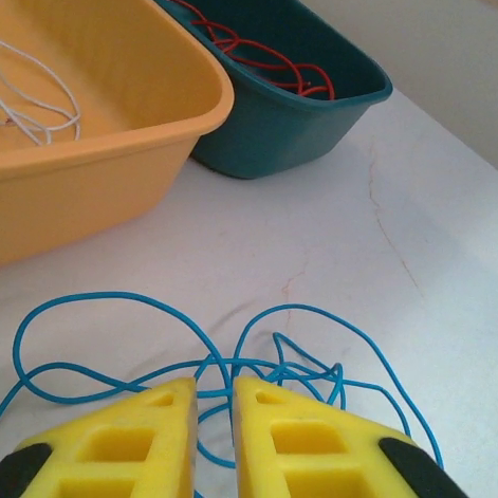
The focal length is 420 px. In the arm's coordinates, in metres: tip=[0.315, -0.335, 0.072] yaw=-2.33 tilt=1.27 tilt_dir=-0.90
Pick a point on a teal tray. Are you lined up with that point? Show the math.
Teal tray: pixel (291, 128)
Going straight down, the gripper lands at: (143, 471)
Offset right in the image ~ 0.045 m
Offset up in the image ~ 0.153 m
Image right, in the arm's axes = (cos(yaw), sin(yaw)) = (cos(-2.33), sin(-2.33)) = (-0.688, -0.725)
Image up, in the arm's axes = (-sin(yaw), cos(yaw)) = (0.725, -0.688)
Move = offset right * image right + offset up * image up = 0.045 * (-0.688, -0.725) + 0.153 * (0.725, -0.688) = (0.080, -0.138) m
Target = tip + move = (0.315, -0.335) + (0.080, -0.138) = (0.395, -0.473) m
Length of the move = sqrt(0.080**2 + (-0.138)**2) = 0.160 m
Lined up (within 0.02 m)? 0.160 >= 0.02, so no
